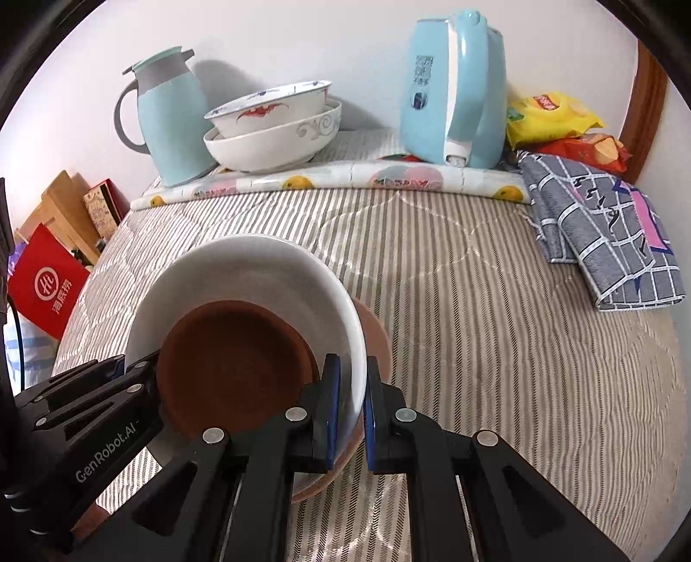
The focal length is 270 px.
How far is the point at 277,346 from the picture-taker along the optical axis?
11.2cm

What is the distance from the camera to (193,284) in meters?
0.13

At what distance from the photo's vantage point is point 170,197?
12.34 inches

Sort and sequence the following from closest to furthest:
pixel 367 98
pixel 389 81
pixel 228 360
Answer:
pixel 228 360, pixel 389 81, pixel 367 98

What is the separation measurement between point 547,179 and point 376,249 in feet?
0.65

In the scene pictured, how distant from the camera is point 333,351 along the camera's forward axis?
11.7 cm

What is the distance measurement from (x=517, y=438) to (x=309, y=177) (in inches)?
12.49

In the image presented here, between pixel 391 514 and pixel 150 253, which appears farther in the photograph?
pixel 150 253

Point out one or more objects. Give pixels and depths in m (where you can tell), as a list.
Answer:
- kettle [454, 95]
- jug [171, 117]: 0.258 m

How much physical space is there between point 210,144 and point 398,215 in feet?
0.80

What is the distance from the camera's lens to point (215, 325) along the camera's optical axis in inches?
4.33

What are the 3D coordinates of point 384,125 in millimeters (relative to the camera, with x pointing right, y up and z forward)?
(57, 289, 388)

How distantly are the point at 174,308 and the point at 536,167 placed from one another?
1.108 ft

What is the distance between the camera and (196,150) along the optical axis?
32.2 cm

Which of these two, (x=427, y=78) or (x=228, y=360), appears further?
(x=427, y=78)

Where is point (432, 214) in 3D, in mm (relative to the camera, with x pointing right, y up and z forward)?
(85, 84, 260)

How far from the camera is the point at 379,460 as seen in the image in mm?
64

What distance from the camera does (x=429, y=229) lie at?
0.811 feet
